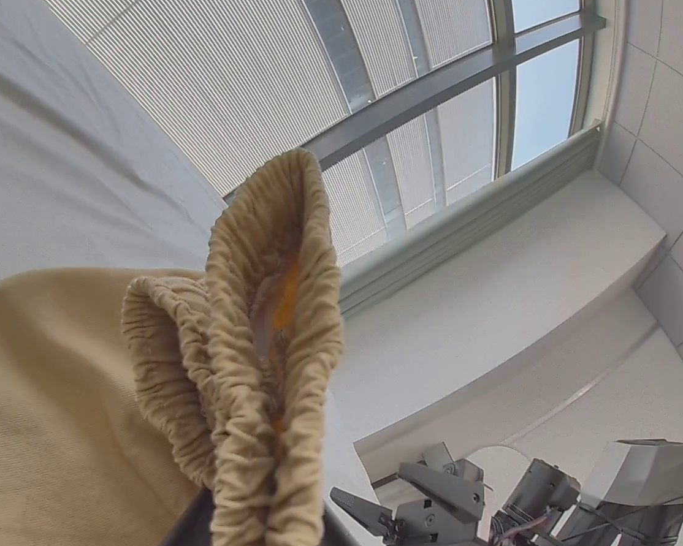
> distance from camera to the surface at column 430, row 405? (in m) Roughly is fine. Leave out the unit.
1.9
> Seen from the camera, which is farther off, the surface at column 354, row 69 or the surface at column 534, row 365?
surface at column 534, row 365
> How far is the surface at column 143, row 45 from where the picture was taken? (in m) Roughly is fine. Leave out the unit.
0.8
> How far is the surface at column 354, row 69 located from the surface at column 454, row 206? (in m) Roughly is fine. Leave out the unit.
1.0
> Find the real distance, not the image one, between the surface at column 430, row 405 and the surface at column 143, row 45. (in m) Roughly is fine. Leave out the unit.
2.2
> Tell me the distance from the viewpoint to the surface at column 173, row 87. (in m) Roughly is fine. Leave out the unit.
1.0
